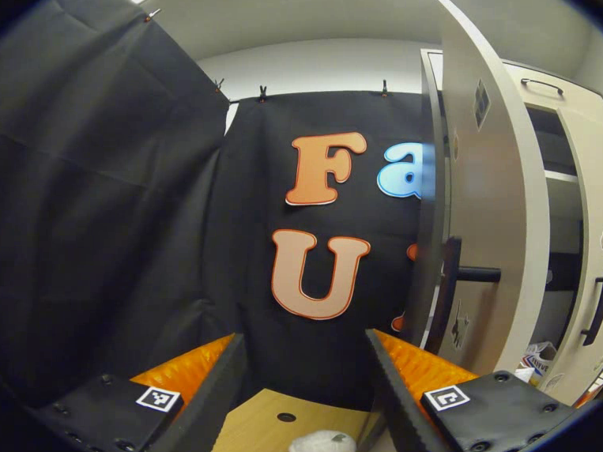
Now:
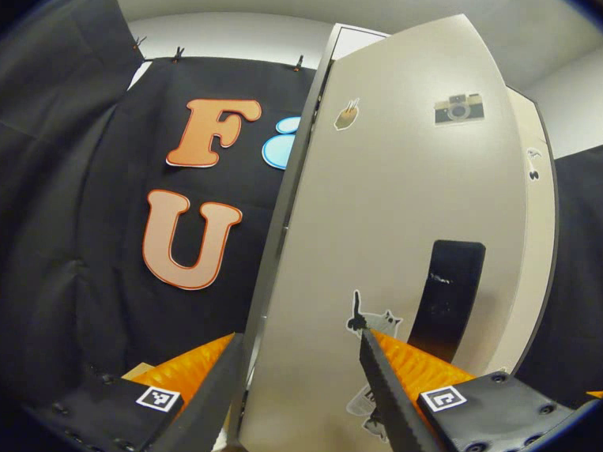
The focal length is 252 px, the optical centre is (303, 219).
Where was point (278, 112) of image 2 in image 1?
[382, 141]
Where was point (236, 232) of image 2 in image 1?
[366, 262]
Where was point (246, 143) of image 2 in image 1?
[360, 176]
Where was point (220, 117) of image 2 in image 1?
[328, 153]
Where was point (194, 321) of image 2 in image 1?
[324, 349]
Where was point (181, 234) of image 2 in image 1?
[310, 268]
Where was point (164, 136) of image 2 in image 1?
[277, 177]
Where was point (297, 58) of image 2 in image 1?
[381, 82]
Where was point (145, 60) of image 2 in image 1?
[231, 102]
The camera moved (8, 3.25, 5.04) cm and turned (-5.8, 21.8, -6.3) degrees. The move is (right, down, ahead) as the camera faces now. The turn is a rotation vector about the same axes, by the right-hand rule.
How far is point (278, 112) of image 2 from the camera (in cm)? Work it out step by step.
Same point in image 1: (382, 141)
Lens distortion: too large to triangulate
Depth by eye ≈ 76.9 cm
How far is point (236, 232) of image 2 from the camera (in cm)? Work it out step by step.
Same point in image 1: (366, 262)
Lens distortion: too large to triangulate
Depth by eye ≈ 69.0 cm
